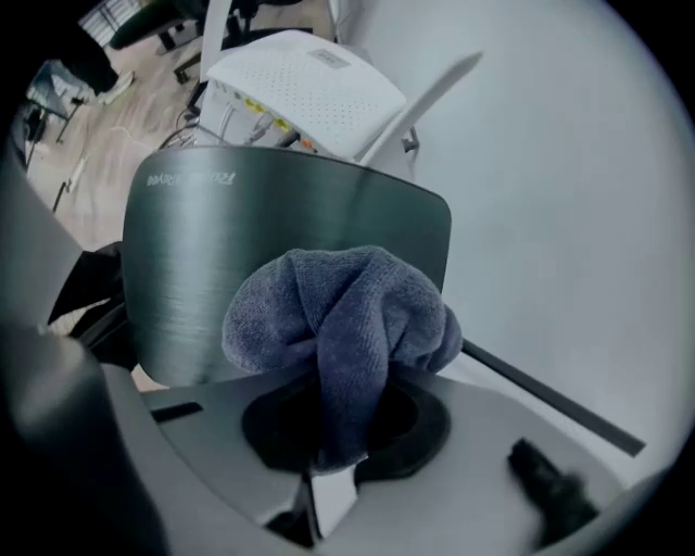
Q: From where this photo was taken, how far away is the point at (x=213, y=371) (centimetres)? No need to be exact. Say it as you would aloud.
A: nine centimetres
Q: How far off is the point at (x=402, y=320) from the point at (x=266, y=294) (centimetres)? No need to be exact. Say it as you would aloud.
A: eight centimetres
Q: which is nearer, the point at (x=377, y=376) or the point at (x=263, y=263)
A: the point at (x=377, y=376)
